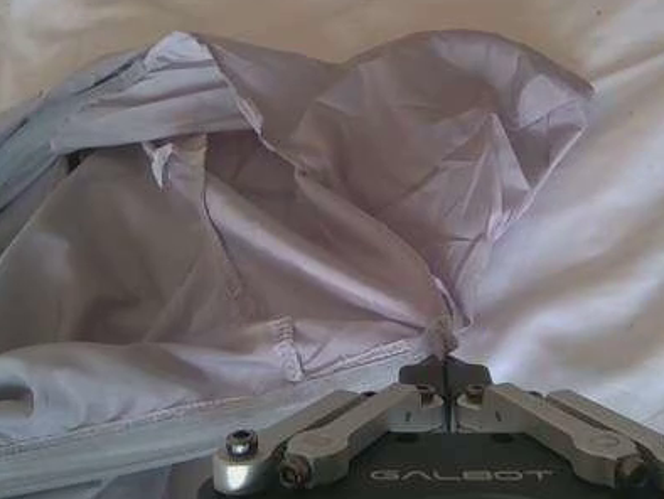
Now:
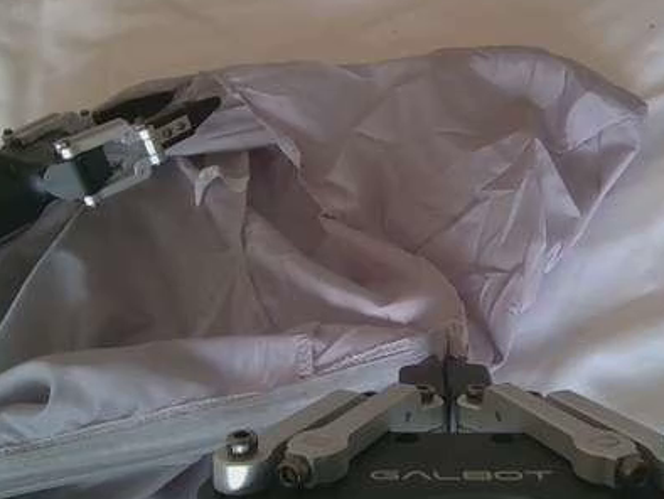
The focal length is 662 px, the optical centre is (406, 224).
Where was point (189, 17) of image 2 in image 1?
[160, 8]
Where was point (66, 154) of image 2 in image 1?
moved
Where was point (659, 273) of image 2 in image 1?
[602, 238]
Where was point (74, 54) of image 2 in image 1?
[46, 45]
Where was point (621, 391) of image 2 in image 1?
[567, 347]
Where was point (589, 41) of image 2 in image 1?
[541, 27]
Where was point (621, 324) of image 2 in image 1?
[566, 285]
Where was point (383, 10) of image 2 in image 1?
[348, 0]
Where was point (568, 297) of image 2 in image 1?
[519, 262]
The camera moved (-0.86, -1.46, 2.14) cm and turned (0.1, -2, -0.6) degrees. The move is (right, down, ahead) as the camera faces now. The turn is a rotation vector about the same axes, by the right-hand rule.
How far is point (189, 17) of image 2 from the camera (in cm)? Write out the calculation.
In image 1: (160, 8)
Lens distortion: small
Without the rotation = (160, 8) rotated by (-0.1, 2, 0.6) degrees = (188, 9)
Disparity in y = 9 − 17 = -8 px, too small to triangulate
Depth by eye ≈ 63.6 cm
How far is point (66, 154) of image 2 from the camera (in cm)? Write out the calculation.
In image 1: it moved, so can't triangulate
Depth by eye ≈ 37.9 cm
